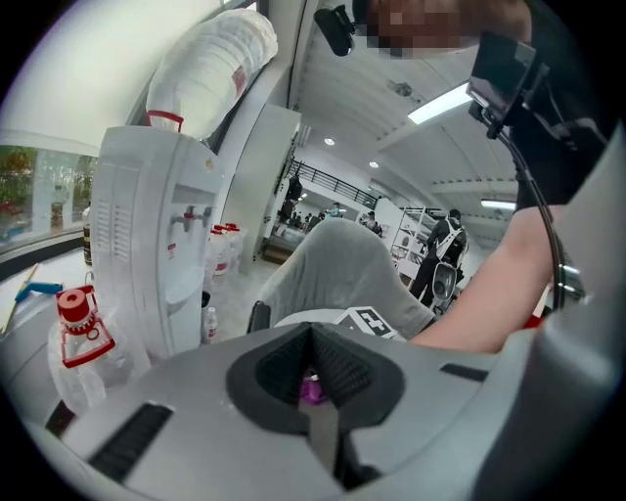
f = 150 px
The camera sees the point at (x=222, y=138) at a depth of 45 inches.
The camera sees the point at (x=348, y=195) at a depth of 169 inches.
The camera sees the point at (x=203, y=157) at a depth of 11 inches.
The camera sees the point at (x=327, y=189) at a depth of 168 inches.
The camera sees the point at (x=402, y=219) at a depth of 124 inches.
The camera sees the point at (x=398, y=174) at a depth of 113 inches.
